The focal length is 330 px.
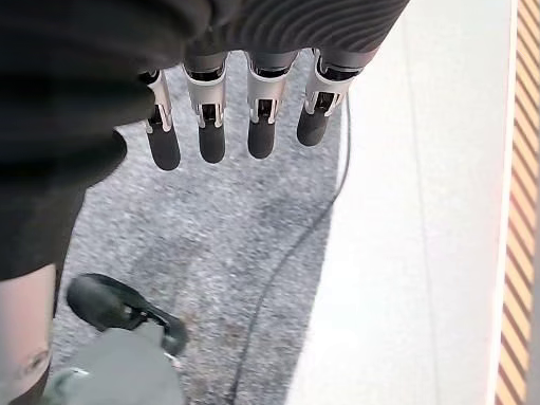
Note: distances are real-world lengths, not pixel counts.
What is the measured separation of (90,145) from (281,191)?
0.582 meters

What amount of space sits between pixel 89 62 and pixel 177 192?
53.1cm

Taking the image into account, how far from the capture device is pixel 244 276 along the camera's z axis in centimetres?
57.5

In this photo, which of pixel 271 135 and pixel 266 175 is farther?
pixel 266 175

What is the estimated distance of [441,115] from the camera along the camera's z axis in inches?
33.05

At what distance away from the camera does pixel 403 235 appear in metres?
0.722

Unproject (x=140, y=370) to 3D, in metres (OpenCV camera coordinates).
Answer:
(-0.096, 0.125, 0.231)

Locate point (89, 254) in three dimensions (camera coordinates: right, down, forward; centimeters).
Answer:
(-28.4, 8.2, 49.6)

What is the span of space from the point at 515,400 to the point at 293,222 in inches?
23.49

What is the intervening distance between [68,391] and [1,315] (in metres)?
0.157

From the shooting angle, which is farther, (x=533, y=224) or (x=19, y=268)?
(x=533, y=224)

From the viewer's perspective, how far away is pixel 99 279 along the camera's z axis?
480 mm

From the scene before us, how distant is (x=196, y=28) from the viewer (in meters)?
0.072

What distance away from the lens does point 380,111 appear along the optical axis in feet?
2.563

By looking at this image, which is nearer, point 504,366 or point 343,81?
point 343,81

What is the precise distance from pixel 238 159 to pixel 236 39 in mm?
526

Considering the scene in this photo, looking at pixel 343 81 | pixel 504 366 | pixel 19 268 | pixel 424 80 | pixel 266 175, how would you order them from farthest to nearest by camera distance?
pixel 424 80 > pixel 504 366 > pixel 266 175 > pixel 343 81 > pixel 19 268

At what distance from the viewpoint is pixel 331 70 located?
0.421ft

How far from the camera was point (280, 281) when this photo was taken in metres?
0.596

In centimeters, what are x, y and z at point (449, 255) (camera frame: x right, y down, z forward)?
(37.7, 11.5, 75.1)

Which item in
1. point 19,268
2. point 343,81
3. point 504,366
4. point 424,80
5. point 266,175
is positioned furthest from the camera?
point 424,80

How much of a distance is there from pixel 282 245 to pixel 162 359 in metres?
0.367

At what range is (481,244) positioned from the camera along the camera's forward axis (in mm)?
788
